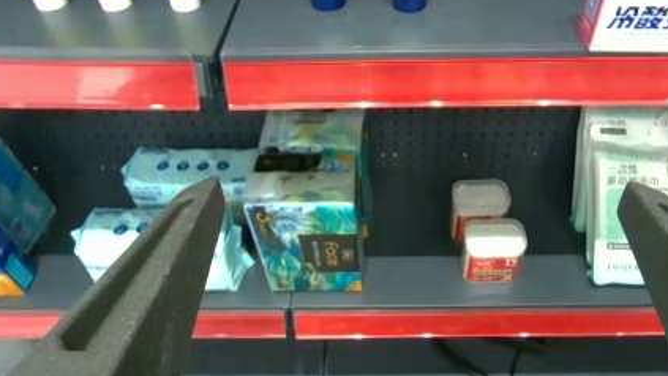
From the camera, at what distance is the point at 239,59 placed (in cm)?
44.0

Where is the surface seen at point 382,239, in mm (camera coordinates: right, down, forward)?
(77, 79, 784)

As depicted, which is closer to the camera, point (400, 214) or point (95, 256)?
point (95, 256)

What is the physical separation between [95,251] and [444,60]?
0.52m

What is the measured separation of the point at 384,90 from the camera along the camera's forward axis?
439mm

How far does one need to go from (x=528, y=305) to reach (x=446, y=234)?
169 millimetres

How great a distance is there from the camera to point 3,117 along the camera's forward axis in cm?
82.1

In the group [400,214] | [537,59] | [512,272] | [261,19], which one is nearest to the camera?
[537,59]

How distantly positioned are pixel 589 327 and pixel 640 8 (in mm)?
454

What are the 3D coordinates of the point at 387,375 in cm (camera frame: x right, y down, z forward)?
(10.8, 36.8, 98.9)

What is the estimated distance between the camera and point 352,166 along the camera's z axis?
2.096 feet

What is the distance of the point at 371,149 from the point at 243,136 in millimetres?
200

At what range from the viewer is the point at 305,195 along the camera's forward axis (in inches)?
23.96

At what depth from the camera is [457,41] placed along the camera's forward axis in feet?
1.43

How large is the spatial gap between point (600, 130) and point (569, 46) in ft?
1.20

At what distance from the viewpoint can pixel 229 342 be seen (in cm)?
105.9

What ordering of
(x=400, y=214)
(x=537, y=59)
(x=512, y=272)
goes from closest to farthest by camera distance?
1. (x=537, y=59)
2. (x=512, y=272)
3. (x=400, y=214)

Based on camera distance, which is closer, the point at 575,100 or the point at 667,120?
the point at 575,100

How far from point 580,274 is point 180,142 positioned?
63.9 centimetres

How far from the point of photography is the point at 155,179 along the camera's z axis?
0.78 metres

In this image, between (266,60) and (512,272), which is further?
(512,272)

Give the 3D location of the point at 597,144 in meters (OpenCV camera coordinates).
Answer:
(0.386, -0.064, 0.720)

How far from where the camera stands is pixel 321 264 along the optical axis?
67.7 cm
